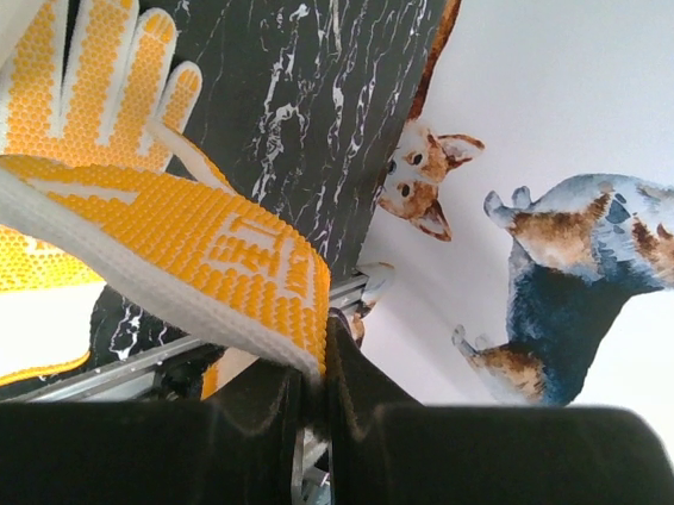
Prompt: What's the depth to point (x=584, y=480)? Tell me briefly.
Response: From the viewpoint of this photo, point (x=584, y=480) is 0.031 m away.

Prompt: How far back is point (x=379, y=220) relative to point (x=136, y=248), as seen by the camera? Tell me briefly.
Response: The extra depth of point (x=379, y=220) over point (x=136, y=248) is 0.614 m.

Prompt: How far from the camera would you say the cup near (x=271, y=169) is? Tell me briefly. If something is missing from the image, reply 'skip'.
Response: skip

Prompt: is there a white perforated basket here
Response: no

